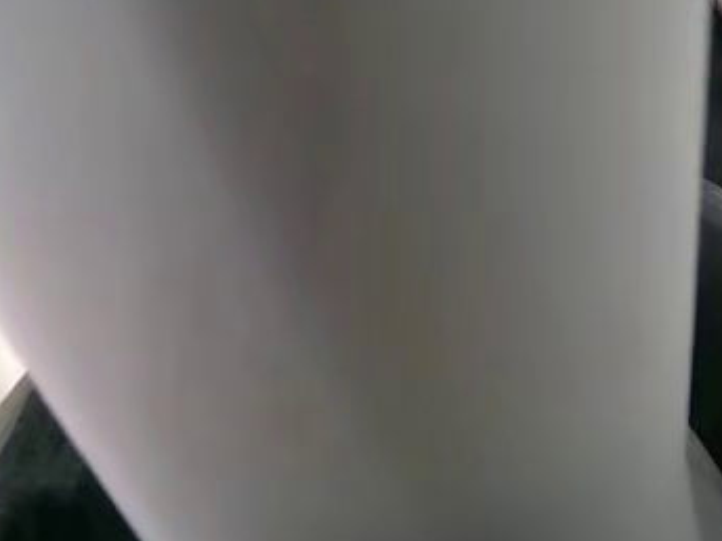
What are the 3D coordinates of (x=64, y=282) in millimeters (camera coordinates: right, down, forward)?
(-22, 1, 62)

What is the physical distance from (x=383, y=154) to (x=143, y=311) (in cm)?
2.2

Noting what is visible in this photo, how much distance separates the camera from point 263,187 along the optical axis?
5.5cm

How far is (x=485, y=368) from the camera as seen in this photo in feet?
0.204

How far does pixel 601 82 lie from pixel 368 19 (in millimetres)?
15

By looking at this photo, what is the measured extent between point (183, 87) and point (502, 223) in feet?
0.073

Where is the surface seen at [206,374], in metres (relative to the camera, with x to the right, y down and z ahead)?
(-0.011, 0.008, 0.064)

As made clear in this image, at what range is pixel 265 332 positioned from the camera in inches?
2.41

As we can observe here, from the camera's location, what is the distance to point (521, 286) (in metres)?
0.059

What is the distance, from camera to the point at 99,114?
0.173 feet

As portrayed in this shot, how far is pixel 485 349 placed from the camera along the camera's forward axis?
61 millimetres

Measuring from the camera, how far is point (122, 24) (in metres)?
0.049

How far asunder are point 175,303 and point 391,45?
25 millimetres

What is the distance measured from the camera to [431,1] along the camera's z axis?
48 millimetres

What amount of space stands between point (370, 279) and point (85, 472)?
2.9 centimetres

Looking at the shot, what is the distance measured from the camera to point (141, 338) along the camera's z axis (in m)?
0.064

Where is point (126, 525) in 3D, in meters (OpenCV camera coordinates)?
(-0.018, 0.020, 0.069)
